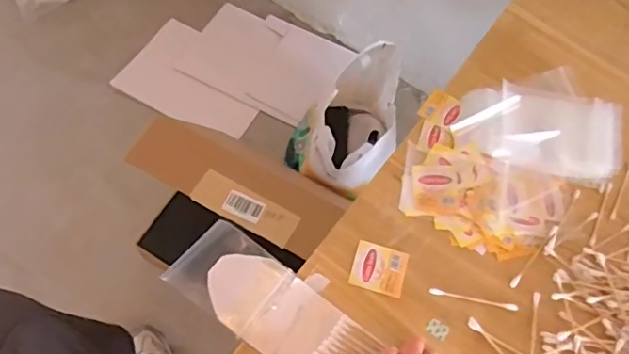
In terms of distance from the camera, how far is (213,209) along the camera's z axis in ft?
2.405

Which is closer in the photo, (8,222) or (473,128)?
(473,128)

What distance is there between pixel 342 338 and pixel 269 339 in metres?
0.058

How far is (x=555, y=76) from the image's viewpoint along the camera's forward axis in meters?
0.564

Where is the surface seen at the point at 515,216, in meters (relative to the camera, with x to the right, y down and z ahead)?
(0.182, 0.035, 0.485)

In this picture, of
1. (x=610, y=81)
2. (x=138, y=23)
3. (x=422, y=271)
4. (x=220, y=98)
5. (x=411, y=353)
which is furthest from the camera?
(x=138, y=23)

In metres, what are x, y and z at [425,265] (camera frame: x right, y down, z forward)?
(0.096, 0.076, 0.462)

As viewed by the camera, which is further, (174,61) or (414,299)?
(174,61)

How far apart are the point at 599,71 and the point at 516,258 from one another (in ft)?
0.847

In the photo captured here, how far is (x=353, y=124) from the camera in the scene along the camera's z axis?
3.680 ft

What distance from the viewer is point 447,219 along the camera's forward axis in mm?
482

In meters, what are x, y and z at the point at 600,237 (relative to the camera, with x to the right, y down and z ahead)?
(0.261, 0.056, 0.489)

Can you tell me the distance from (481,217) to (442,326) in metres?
0.106

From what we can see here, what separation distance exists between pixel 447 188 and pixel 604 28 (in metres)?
0.301

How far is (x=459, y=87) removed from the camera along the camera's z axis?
565 millimetres

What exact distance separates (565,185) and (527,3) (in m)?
0.238

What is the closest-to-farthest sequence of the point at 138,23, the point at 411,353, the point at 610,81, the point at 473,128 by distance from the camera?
1. the point at 411,353
2. the point at 473,128
3. the point at 610,81
4. the point at 138,23

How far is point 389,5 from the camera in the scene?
1.318 meters

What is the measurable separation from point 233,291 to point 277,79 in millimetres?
1069

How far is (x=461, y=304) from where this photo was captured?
1.465 ft

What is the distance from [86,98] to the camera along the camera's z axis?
1.440 m

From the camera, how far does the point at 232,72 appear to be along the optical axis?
1.433 metres

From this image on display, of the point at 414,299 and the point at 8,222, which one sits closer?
the point at 414,299
